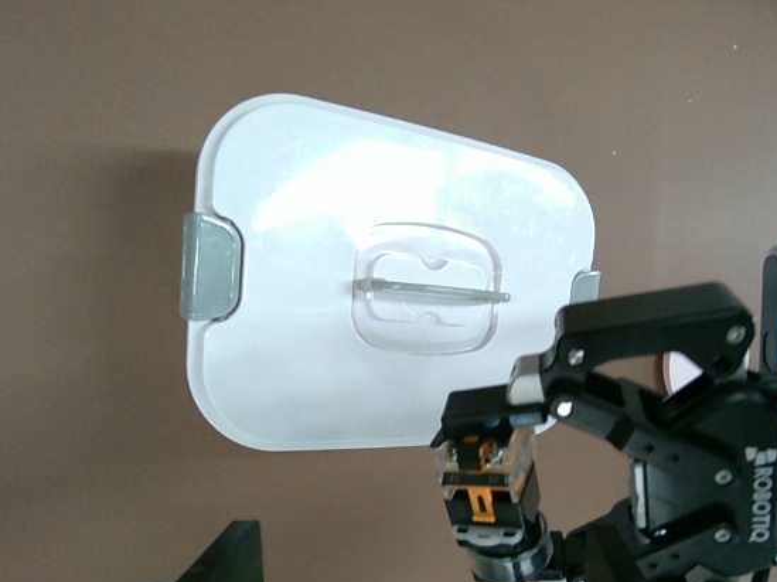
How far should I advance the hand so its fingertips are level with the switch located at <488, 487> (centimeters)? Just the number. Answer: 1.5
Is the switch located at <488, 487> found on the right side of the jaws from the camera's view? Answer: yes
